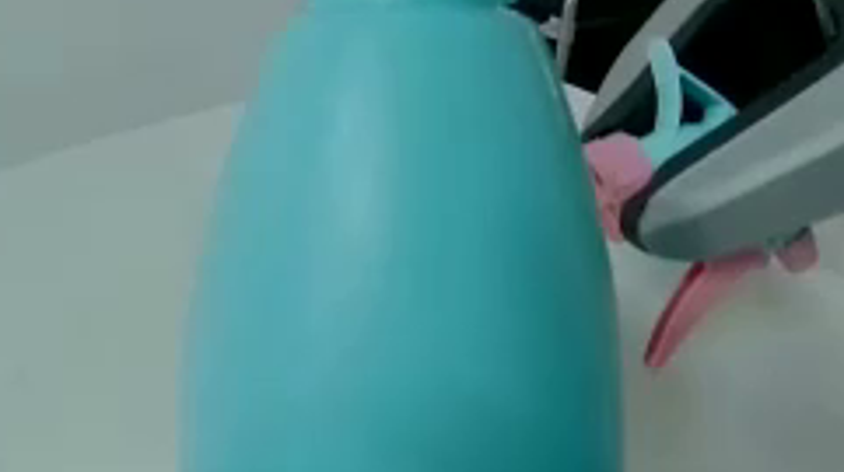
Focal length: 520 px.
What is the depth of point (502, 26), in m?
0.056
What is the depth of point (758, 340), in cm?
22.9
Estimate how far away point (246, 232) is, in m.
0.059
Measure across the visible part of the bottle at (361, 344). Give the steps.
Actual size: about 5.2 cm
Opposite edges: (190, 344), (614, 344)
Apparent size = 614 - 190 = 424 px
